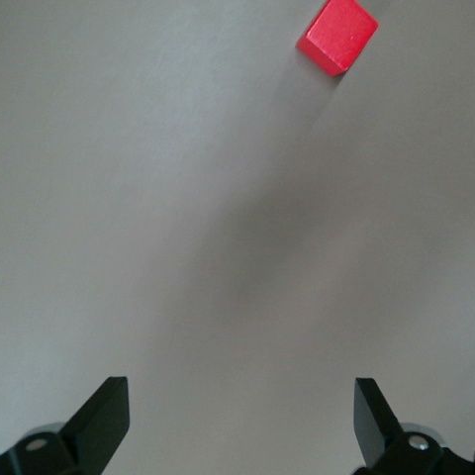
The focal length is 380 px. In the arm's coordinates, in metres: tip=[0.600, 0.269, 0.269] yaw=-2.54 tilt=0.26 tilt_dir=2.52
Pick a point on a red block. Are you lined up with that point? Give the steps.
Red block: at (340, 30)
Where the gripper would land: (234, 221)
Offset right in the picture ≈ 0.101 m
Offset up in the picture ≈ 0.177 m
Picture right, in the arm's axes = (cos(yaw), sin(yaw)) = (cos(-2.54), sin(-2.54)) = (-0.824, -0.566)
Picture up, in the arm's axes = (-sin(yaw), cos(yaw)) = (0.566, -0.824)
Move = offset right × picture right + offset up × picture up = 0.101 × (-0.824, -0.566) + 0.177 × (0.566, -0.824) = (0.017, -0.203) m
Goal = tip + move = (0.600, 0.269) + (0.017, -0.203) = (0.617, 0.066) m
Length of the move = √(0.017² + (-0.203)²) = 0.204 m
Lined up (within 0.02 m)? 0.204 ≥ 0.02, so no
